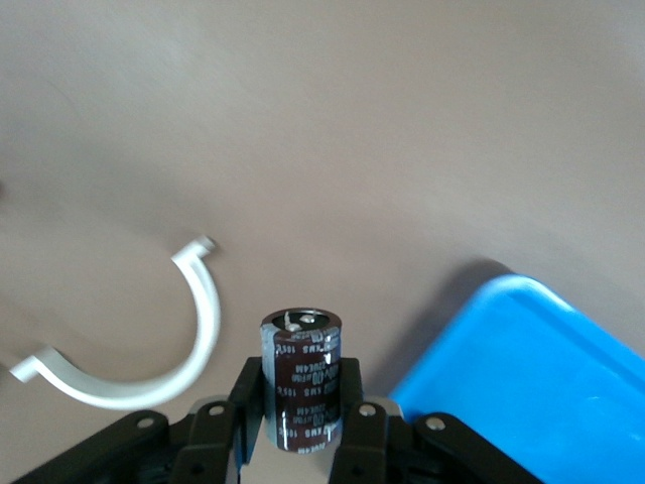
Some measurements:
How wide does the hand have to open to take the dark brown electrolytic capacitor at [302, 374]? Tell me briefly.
I'd put it at 2.7 centimetres.
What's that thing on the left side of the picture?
A white curved piece, like a C-shaped hook
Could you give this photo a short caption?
Robot gripper holding a capacitor
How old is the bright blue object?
Can't tell from the photo
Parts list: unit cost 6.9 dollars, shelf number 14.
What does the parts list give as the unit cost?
6.9 dollars
